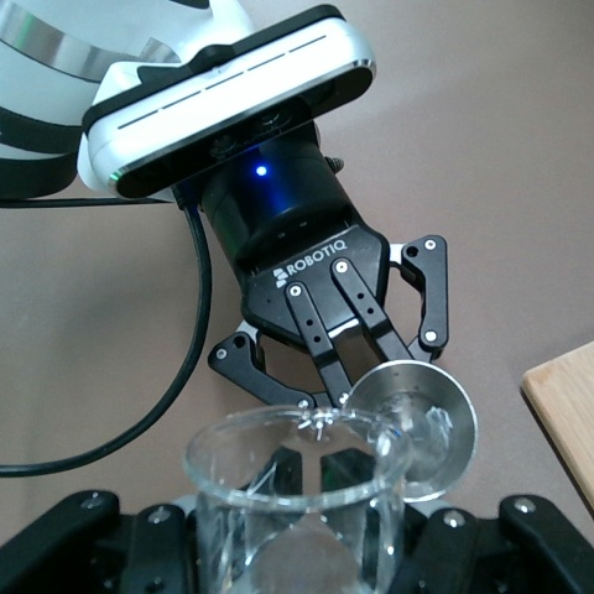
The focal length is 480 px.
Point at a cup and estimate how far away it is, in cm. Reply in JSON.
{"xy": [301, 506], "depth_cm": 9.8}
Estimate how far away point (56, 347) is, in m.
0.41
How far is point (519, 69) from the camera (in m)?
0.43
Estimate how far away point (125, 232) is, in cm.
45.5
